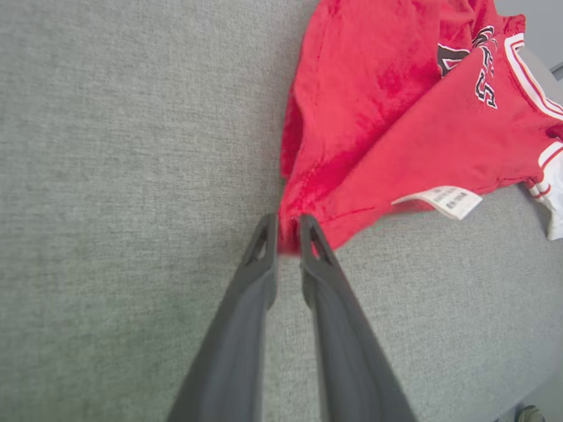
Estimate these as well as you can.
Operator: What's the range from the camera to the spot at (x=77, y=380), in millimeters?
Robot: 101 millimeters
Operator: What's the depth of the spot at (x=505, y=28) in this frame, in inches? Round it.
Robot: 14 inches
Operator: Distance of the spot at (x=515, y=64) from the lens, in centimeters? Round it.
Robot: 32 centimeters
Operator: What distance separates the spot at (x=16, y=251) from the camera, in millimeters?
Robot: 101 millimeters
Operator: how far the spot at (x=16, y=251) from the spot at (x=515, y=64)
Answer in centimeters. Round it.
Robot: 48 centimeters
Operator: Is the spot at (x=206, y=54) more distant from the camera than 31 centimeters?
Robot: no
